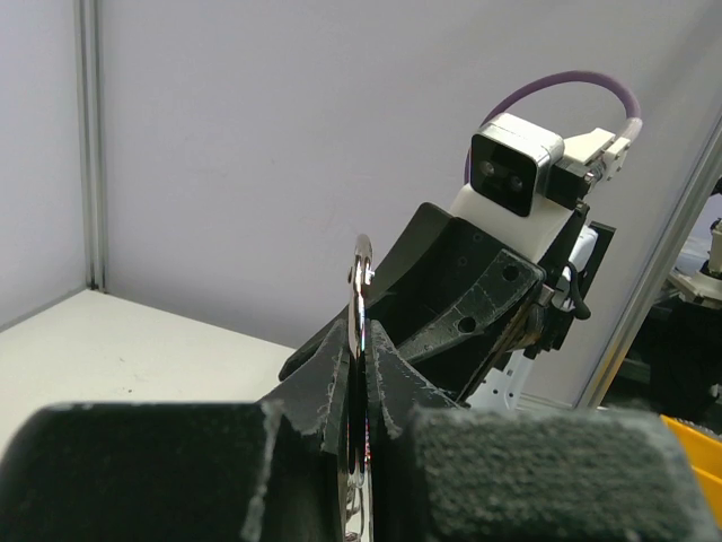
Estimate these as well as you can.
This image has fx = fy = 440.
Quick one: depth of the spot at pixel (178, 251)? roughly 87.1 centimeters
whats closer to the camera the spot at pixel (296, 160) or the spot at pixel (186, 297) the spot at pixel (296, 160)
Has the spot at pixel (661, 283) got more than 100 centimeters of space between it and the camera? no
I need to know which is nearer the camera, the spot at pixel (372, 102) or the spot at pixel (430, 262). the spot at pixel (430, 262)
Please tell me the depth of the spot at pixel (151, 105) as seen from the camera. roughly 77.6 centimeters
